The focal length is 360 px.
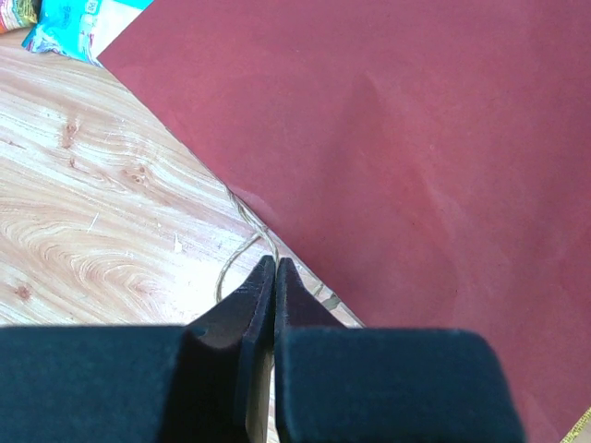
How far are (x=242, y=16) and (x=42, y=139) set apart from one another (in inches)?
11.79

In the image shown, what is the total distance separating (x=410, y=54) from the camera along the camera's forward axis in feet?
0.626

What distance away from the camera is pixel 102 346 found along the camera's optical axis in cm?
3.2

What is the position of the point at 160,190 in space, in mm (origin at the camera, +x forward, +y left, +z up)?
(352, 130, 28)

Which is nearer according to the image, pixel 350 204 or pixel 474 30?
pixel 350 204

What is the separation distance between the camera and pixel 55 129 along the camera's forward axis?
37.2cm

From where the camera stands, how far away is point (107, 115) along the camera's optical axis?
36.5 cm

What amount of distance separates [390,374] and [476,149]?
182mm

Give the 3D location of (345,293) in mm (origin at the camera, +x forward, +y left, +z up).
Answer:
(155, -23, -32)

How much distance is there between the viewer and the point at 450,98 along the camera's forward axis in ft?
0.617

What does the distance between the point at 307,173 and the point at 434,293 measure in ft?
0.260

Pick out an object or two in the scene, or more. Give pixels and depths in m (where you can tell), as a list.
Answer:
- handle strand [227,263]
- red paper bag [416,138]: 0.181 m

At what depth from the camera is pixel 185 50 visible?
186 mm

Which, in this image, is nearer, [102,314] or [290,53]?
[290,53]

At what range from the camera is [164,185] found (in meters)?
0.352

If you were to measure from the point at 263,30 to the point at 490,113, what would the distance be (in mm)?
127

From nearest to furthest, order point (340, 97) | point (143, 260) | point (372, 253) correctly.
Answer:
point (372, 253) → point (340, 97) → point (143, 260)

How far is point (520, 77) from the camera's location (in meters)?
0.190
